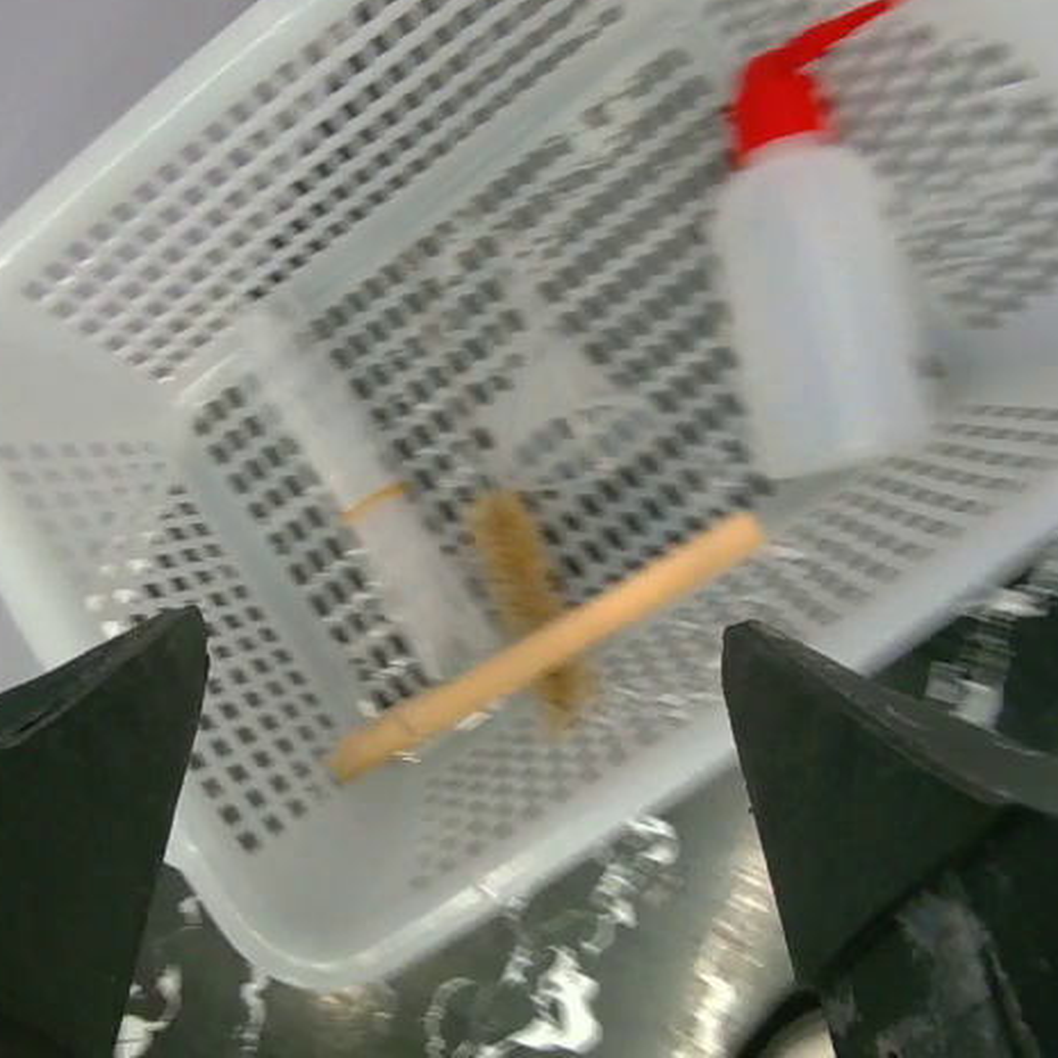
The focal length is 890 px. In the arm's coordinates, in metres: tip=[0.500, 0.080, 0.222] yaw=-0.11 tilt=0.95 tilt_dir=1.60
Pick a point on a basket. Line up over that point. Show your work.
Basket: pixel (392, 124)
Going straight down, the gripper lands at: (557, 612)
Offset right in the image: about -0.064 m
Offset up in the image: about 0.181 m
Image right, in the arm's axes = (cos(yaw), sin(yaw)) = (cos(-0.11), sin(-0.11)) = (0.994, -0.110)
Image up, in the arm's axes = (-sin(yaw), cos(yaw)) = (0.110, 0.994)
Move = offset right * image right + offset up * image up = -0.064 * (0.994, -0.110) + 0.181 * (0.110, 0.994) = (-0.044, 0.187) m
Goal = tip + move = (0.500, 0.080) + (-0.044, 0.187) = (0.456, 0.267) m
Distance to move = sqrt((-0.044)^2 + 0.187^2) = 0.192 m
Lined up before moving (within 0.02 m)? 0.192 >= 0.02, so no
